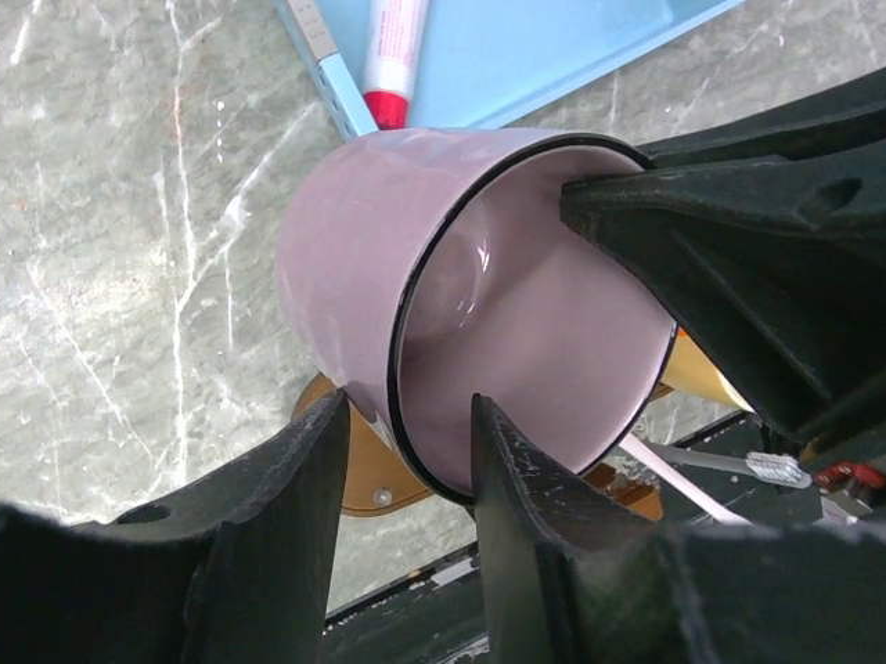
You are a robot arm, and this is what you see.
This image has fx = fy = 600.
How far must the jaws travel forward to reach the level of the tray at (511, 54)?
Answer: 12.5 inches
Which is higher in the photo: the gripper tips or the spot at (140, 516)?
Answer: the gripper tips
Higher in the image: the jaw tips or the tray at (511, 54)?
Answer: the tray at (511, 54)
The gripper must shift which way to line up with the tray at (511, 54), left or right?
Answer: right
